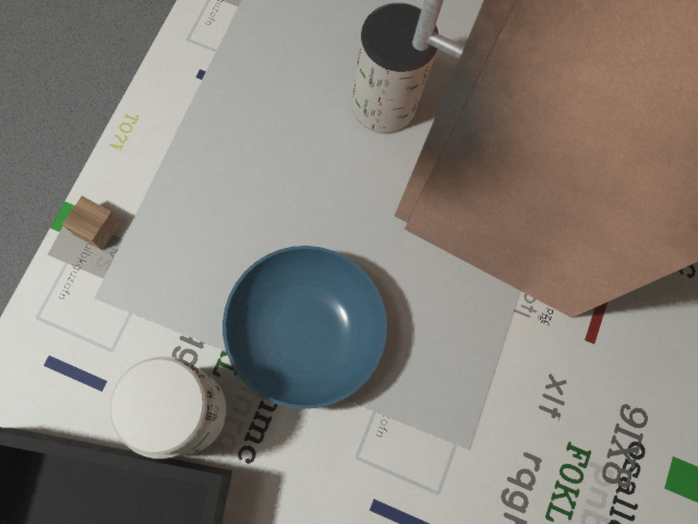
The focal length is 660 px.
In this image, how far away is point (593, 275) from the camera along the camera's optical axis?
0.52m

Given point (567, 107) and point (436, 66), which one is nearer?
point (567, 107)

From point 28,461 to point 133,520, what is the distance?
0.346ft

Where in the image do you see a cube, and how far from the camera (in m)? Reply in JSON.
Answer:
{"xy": [92, 223], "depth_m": 0.587}

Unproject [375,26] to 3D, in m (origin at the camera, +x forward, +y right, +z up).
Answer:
(0.554, 0.022, 0.197)

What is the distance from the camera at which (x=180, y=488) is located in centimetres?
56.2

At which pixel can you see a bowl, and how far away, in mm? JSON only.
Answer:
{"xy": [304, 326], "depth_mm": 603}

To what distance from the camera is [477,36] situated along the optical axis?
35.2 centimetres

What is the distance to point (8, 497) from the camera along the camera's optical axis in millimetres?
550

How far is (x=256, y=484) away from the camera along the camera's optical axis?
0.57m

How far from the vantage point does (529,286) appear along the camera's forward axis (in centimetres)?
61.0

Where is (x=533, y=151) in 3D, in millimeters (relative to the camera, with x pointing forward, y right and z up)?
(410, 113, 68)

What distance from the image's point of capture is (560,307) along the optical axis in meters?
0.62

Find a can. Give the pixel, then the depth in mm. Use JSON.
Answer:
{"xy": [389, 69], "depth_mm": 549}

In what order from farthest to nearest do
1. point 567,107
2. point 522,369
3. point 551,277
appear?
point 522,369
point 551,277
point 567,107

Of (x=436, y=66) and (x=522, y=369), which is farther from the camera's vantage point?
(x=436, y=66)

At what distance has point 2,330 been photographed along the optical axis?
0.59 m

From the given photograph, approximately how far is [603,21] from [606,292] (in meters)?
0.29

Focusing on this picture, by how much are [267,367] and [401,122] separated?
268 millimetres

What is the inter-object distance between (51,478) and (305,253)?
11.55 inches

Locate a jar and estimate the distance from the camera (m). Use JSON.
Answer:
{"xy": [167, 408], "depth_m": 0.467}
